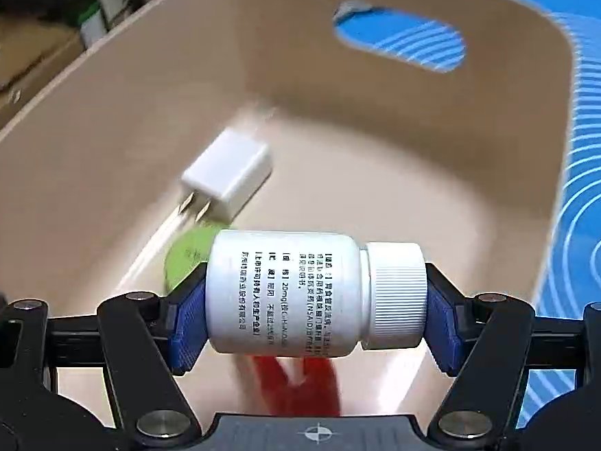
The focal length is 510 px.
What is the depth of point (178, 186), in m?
0.299
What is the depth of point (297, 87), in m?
0.335
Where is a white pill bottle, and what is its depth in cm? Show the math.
Position in the image: (280, 293)
Edge pixels: (313, 356), (318, 233)
Size in the image = sqrt((318 - 313)**2 + (356 - 233)**2) = 123 px
True size ~ 3.0 cm
Depth = focal length * true size / size in the image = 510 * 3.0 / 123 = 12.4 cm
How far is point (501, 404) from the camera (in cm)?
6.2
